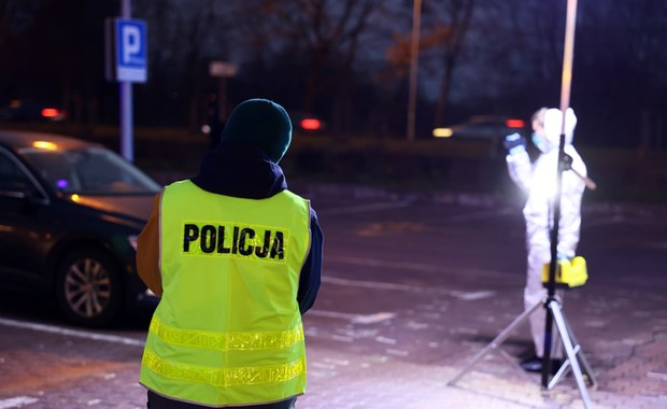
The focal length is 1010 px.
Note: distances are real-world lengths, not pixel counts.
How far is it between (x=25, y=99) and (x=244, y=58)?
462 inches

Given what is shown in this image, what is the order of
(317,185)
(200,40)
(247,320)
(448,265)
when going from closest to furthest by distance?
(247,320) → (448,265) → (317,185) → (200,40)

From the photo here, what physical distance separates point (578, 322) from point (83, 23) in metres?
40.9

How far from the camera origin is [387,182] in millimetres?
24203

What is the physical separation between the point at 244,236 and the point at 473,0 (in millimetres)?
39685

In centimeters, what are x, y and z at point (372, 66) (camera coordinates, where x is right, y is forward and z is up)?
(173, 4456, 611)

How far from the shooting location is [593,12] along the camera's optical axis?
123ft

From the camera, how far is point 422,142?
28984 millimetres

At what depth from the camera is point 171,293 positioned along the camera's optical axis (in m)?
3.22

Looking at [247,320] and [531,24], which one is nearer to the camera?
[247,320]

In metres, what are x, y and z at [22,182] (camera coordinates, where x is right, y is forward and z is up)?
(-2.66, 8.60, 0.19)

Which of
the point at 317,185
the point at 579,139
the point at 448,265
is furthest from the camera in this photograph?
the point at 579,139

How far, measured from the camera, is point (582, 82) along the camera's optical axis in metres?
38.7

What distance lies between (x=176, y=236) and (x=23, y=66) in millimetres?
44883

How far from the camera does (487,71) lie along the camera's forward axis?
4266cm

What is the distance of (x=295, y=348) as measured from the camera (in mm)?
3275

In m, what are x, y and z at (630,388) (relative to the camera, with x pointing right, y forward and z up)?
(1.95, 6.60, -1.20)

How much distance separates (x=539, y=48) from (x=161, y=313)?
130 feet

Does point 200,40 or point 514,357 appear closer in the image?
point 514,357

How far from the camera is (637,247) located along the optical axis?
14.3 m

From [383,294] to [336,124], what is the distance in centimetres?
1872

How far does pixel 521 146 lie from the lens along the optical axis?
6738 mm
